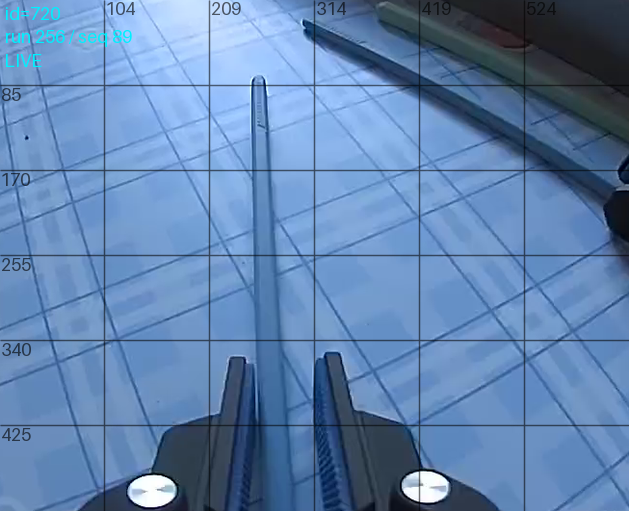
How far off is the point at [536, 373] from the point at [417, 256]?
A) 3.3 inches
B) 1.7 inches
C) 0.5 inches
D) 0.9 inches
B
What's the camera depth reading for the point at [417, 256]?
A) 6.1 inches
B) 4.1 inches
A
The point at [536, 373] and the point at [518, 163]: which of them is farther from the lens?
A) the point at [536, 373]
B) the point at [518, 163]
B
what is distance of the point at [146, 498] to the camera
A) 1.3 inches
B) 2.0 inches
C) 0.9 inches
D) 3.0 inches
D
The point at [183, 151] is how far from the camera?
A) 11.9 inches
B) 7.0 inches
B
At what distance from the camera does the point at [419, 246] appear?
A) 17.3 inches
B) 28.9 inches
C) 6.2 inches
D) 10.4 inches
C
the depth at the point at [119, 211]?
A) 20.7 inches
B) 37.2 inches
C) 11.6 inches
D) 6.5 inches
D
